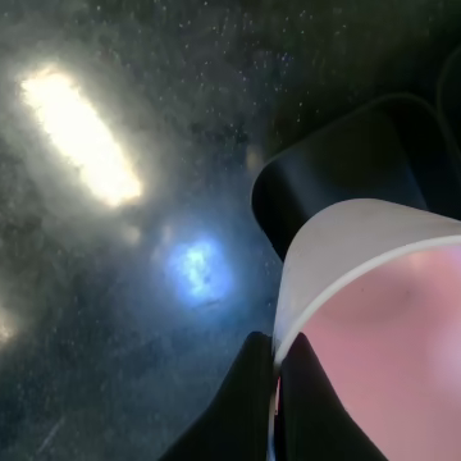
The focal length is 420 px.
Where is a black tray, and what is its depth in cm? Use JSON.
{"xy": [383, 155], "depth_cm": 21.8}
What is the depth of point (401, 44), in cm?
20.5
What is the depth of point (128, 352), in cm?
25.0
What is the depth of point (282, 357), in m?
0.08
